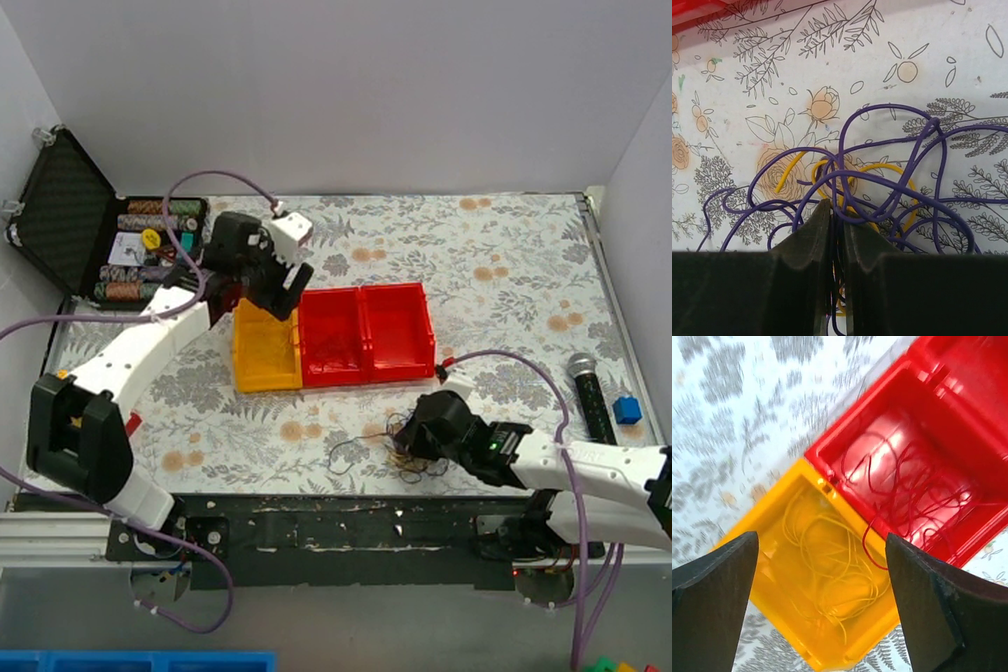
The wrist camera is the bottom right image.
to reach the red bin located at (983, 427) do the jaws go right? Write 1 for yes and 0 for no.
=> 1
What forward distance along the tool axis separates the fingertips from the red bin located at (983, 427)?
=> 4.1 inches
teleop check: sideways distance from claw to the yellow bin located at (837, 647)?
=> 0.6 inches to the right
What's the distance from my viewpoint to the yellow bin located at (837, 647)?
=> 10.6 inches
